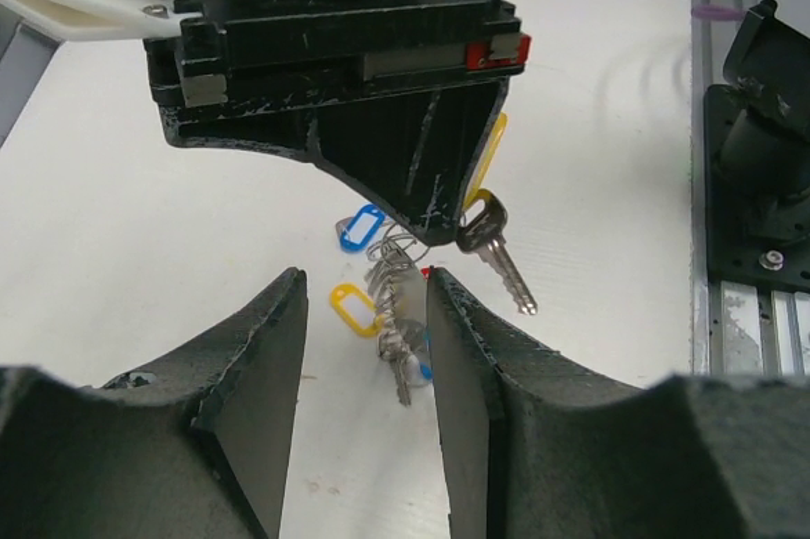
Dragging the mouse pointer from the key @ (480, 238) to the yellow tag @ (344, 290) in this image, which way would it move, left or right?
left
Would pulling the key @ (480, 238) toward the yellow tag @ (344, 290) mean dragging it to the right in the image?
no
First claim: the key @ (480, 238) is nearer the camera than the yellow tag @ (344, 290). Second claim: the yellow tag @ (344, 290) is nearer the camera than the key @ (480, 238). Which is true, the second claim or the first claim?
the first claim
